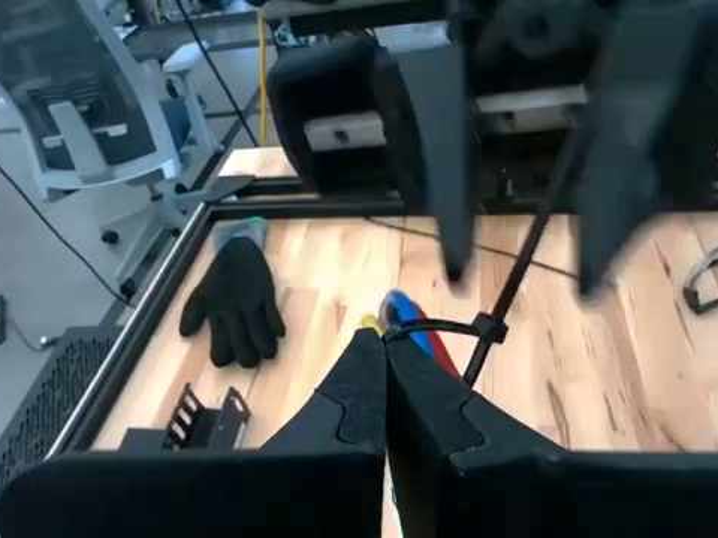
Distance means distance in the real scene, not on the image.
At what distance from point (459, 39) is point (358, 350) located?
10.1 centimetres

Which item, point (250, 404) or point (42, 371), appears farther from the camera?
point (42, 371)

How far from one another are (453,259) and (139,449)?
0.420 meters

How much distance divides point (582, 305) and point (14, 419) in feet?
3.013

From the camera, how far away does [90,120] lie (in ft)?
4.874

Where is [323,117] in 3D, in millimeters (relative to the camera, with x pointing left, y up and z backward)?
(13, 57, -183)

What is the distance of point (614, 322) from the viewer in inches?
18.30

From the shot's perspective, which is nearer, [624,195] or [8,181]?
[624,195]

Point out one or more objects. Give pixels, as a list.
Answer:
- ziptie [495,323]

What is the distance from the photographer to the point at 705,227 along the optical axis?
0.526 metres

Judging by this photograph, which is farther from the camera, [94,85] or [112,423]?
[94,85]

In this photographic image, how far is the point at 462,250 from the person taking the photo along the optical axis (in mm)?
115

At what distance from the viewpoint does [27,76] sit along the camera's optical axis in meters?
1.430

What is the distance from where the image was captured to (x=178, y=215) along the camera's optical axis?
6.672 feet

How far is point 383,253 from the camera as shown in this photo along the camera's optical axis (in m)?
0.579

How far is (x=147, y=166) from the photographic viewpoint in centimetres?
158.7

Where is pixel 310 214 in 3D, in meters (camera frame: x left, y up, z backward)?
(0.066, 0.073, -0.647)

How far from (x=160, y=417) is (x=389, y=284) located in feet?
0.894
